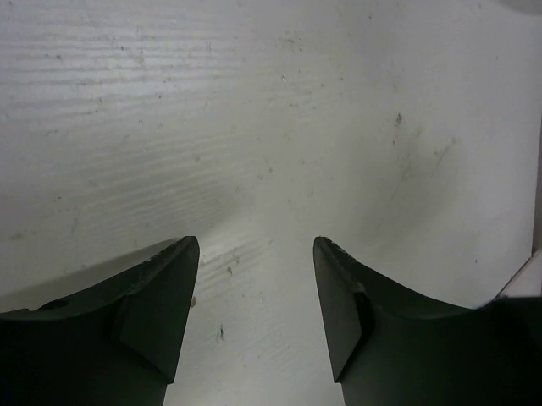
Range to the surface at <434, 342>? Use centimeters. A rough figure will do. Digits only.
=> 5
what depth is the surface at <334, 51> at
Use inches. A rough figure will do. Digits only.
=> 8
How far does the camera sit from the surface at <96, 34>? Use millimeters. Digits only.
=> 122
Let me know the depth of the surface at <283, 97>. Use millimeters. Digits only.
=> 180
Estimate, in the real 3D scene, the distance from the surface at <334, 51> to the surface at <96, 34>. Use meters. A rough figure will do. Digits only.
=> 0.13
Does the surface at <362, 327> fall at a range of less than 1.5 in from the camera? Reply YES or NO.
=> NO.
